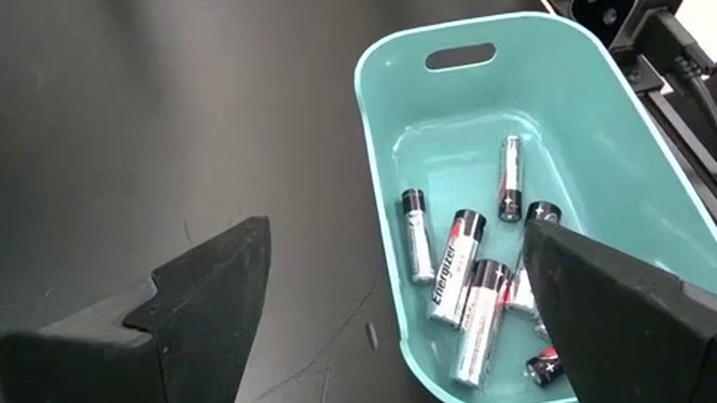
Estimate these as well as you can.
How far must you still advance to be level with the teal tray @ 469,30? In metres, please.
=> Approximately 0.125 meters.
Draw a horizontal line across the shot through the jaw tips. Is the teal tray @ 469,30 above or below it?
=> The teal tray @ 469,30 appears above the jaw tips in the shot.
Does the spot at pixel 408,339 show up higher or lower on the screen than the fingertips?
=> In the picture, the spot at pixel 408,339 appears lower than the fingertips.
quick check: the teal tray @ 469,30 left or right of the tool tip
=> Confirmed: right.
